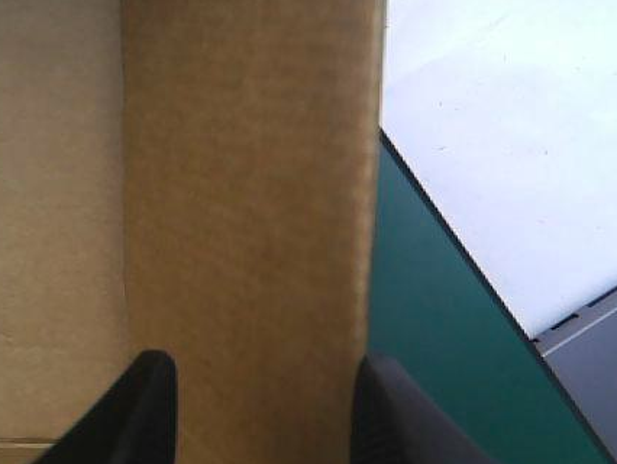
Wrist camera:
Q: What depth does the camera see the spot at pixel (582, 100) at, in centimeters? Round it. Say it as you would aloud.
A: Twenty-six centimetres.
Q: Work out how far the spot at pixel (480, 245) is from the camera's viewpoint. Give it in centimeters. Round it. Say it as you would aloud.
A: Twenty-six centimetres.
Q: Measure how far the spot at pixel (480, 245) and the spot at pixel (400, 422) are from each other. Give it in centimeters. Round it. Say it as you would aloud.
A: Eighteen centimetres.
